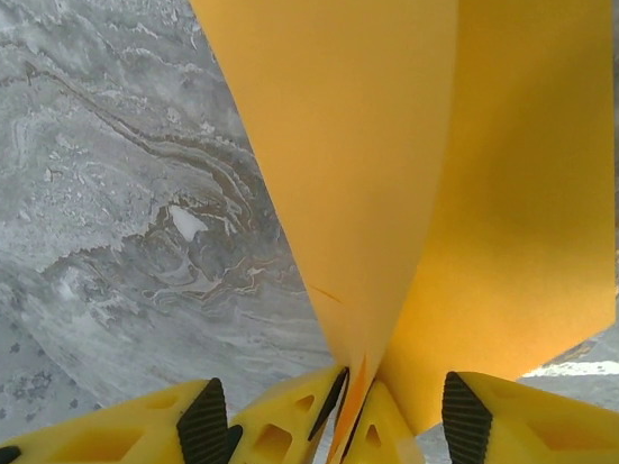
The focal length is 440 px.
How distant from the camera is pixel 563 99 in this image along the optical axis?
8.3 cm

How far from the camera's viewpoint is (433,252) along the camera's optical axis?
4.77 inches

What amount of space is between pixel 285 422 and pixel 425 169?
90 millimetres

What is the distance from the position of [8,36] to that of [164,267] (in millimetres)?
120

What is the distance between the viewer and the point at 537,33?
79 mm

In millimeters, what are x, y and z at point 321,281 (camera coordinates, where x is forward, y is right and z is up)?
(158, 5, -18)

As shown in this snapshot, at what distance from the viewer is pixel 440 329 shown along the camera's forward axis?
13.4 centimetres

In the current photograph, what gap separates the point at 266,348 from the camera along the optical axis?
0.224 metres

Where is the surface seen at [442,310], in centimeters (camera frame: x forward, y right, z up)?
(13.0, 4.0, -2.4)

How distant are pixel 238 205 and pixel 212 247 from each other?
0.120 feet

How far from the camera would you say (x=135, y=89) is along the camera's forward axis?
0.515 ft

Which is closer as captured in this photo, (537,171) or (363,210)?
(537,171)

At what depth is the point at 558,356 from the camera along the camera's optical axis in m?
0.123

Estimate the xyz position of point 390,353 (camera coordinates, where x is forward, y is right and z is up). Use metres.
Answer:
(0.149, 0.028, -0.041)

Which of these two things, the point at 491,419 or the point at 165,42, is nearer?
the point at 491,419

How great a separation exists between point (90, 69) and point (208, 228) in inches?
2.91

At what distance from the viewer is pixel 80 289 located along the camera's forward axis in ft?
1.111

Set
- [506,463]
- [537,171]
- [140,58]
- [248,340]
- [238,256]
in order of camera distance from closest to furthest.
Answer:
1. [506,463]
2. [537,171]
3. [140,58]
4. [238,256]
5. [248,340]

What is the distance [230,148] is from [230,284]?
77 mm

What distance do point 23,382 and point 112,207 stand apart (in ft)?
1.819

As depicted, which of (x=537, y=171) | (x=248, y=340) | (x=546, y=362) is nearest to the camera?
(x=537, y=171)

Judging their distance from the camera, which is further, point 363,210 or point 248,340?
point 248,340

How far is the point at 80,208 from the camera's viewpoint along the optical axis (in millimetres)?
246
